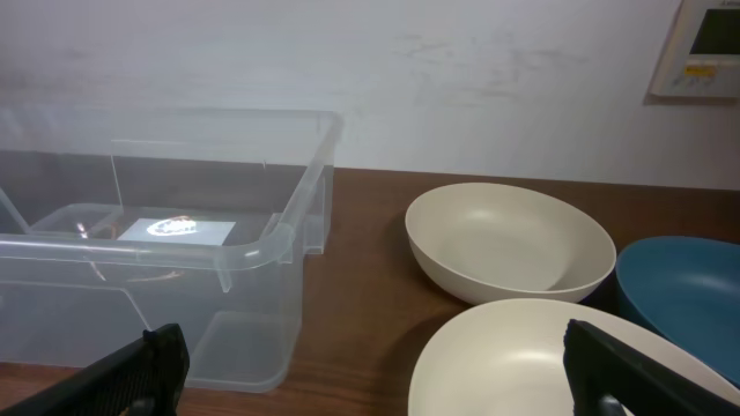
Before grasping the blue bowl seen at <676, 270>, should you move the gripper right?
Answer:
yes
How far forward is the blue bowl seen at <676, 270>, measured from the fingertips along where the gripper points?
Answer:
approx. 23.6 centimetres
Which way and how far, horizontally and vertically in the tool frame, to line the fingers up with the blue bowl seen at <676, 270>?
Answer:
right by 30.3 centimetres; down by 13.8 centimetres
